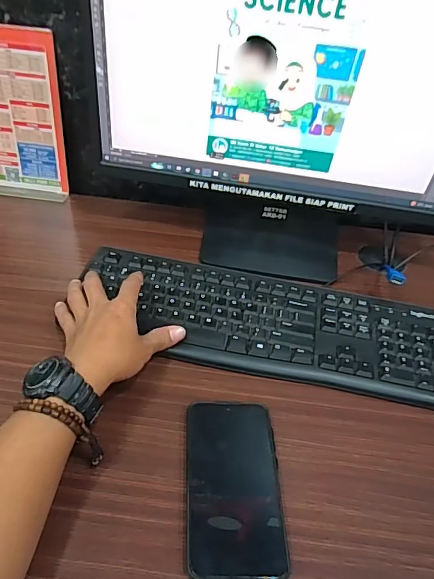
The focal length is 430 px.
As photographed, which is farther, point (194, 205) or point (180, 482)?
point (194, 205)

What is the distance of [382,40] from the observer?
0.492m

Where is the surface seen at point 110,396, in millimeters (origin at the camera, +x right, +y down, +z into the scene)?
(-109, 110, 423)

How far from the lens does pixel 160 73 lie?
538 millimetres

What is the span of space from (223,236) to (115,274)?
0.185 meters

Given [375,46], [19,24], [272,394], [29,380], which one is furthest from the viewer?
[19,24]

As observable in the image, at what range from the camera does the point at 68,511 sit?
32.8 centimetres

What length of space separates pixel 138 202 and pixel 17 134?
201 mm

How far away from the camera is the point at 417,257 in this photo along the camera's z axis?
64.7 centimetres

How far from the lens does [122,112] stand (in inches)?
22.26

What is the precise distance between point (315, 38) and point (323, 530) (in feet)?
1.566

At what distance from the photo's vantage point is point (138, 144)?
58.4cm

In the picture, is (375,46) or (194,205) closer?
(375,46)

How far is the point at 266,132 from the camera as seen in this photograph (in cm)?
55.6

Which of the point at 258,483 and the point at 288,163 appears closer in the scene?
the point at 258,483

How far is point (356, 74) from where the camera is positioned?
512 mm

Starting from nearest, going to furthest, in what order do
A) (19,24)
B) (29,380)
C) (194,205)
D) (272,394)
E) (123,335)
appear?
1. (29,380)
2. (123,335)
3. (272,394)
4. (19,24)
5. (194,205)

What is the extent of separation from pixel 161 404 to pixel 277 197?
320 millimetres

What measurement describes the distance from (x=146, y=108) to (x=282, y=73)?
0.161 metres

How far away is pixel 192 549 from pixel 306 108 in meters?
0.473

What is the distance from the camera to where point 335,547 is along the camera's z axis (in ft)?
1.100

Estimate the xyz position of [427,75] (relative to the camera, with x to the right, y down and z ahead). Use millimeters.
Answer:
(214, -214, 509)

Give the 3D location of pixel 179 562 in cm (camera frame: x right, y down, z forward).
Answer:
(-3.0, 21.6, 31.1)
